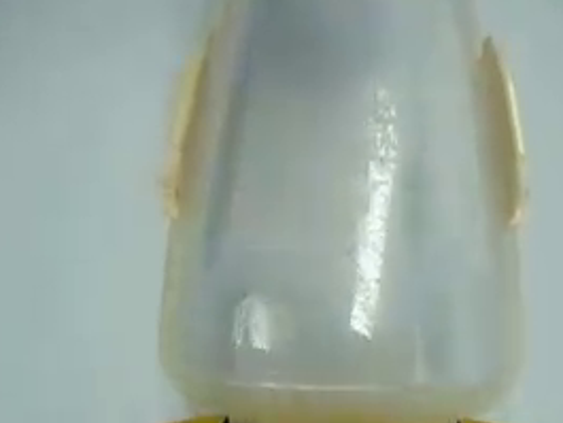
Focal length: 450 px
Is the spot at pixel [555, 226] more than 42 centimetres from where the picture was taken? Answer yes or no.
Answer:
no
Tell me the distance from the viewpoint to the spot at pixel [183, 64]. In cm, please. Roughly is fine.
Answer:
26 centimetres
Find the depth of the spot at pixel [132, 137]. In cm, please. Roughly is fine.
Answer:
24 centimetres
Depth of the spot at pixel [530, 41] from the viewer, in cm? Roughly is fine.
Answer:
29 centimetres
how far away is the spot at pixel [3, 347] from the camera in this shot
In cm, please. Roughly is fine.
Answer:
20 centimetres
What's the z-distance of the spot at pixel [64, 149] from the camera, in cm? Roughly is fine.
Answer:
24 centimetres
